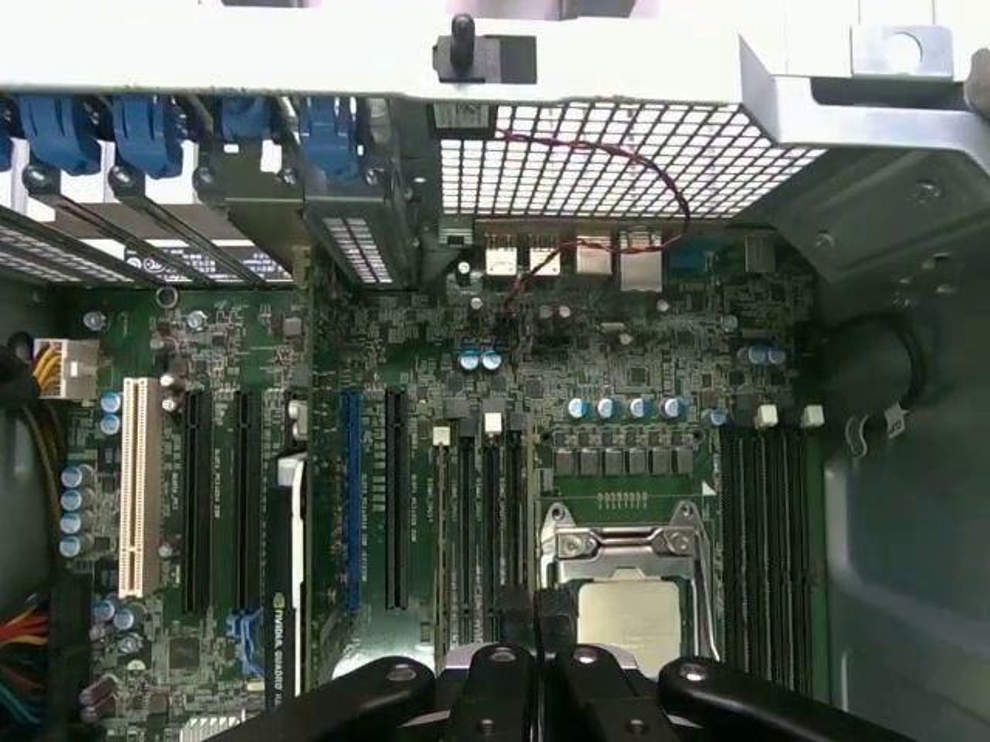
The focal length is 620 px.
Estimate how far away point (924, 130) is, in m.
0.137
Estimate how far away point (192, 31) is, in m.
0.110
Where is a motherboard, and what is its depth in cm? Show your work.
Location: (362, 467)
Edge pixels: (65, 512), (814, 451)
Apparent size = √((814 - 65)² + (512 - 451)²) = 751 px
Physical size ≈ 31.4 cm
Depth = focal length × physical size / apparent size = 620 × 31.4 / 751 = 25.9 cm
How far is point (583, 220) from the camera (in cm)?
23.3
